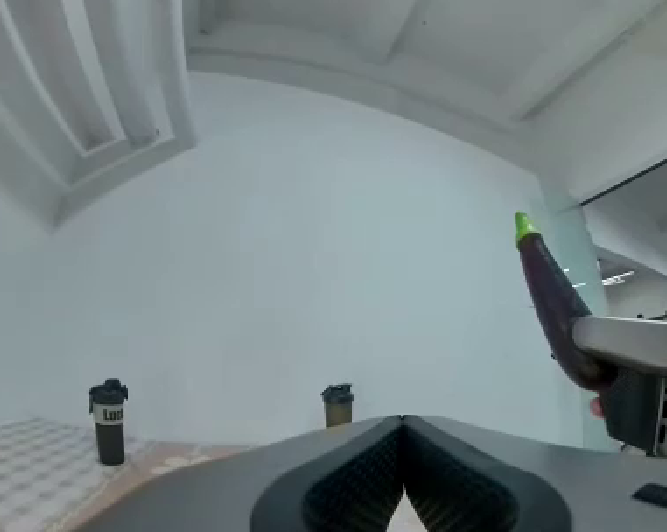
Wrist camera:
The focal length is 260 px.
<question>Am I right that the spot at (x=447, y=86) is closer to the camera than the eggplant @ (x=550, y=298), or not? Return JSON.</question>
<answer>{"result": false}</answer>
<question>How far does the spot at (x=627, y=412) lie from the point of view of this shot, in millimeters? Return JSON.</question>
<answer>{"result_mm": 89}</answer>
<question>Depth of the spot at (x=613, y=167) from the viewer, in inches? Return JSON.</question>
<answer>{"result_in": 55.5}</answer>
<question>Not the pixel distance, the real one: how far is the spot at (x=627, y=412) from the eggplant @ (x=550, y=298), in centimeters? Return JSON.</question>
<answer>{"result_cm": 10.3}</answer>
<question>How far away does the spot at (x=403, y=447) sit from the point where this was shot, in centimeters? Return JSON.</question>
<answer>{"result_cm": 8.9}</answer>
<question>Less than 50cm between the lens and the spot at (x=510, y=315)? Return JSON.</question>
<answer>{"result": false}</answer>
